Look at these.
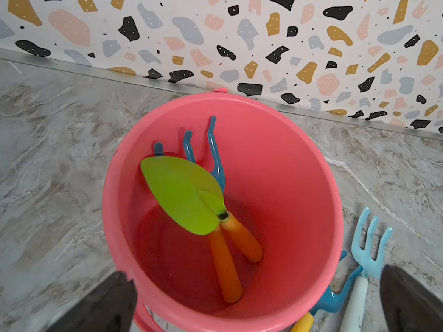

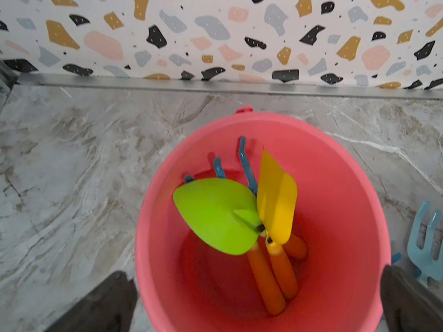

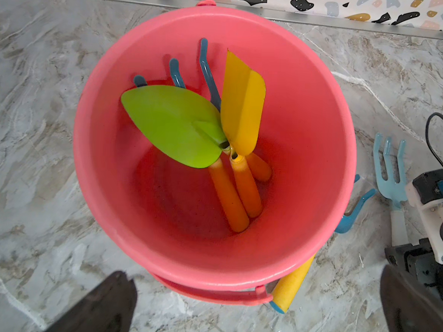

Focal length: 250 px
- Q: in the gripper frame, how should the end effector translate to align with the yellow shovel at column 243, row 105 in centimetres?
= 1.3 left; 1.2 up
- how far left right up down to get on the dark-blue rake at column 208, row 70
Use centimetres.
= 5.0 left; 2.9 up
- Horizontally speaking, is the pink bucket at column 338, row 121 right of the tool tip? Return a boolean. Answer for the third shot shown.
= True
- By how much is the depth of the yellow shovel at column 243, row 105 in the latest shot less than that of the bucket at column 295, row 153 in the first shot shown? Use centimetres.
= 7.0
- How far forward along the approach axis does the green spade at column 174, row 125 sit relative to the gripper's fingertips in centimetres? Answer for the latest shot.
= 14.3
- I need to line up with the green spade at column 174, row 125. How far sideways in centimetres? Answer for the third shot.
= 7.4 left
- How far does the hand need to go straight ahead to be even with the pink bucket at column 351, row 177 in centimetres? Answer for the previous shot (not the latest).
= 14.3
